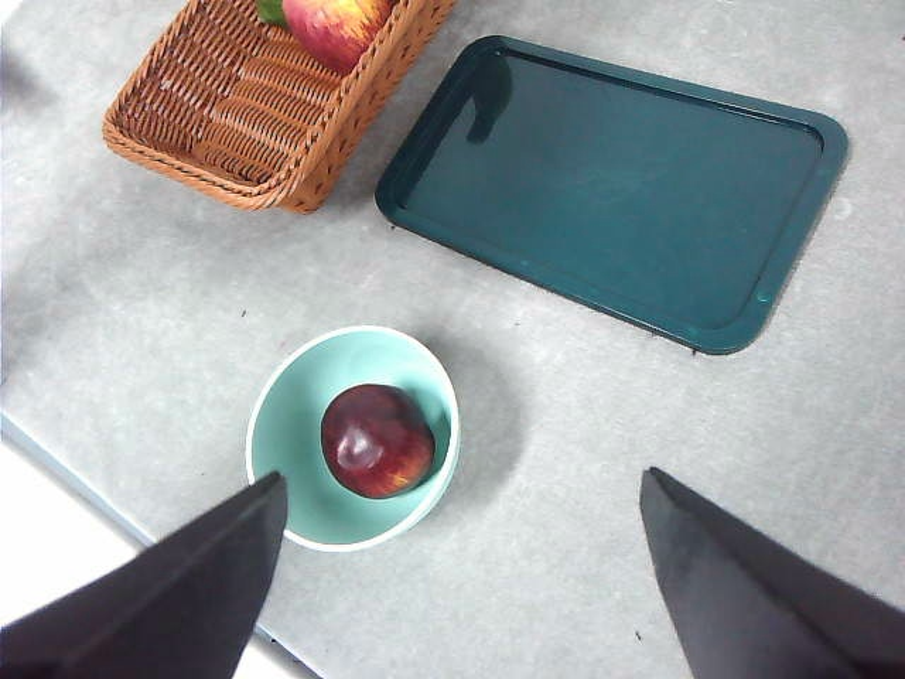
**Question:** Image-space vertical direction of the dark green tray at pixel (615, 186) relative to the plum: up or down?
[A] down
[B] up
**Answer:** [B] up

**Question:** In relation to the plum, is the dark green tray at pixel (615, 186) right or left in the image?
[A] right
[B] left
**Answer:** [A] right

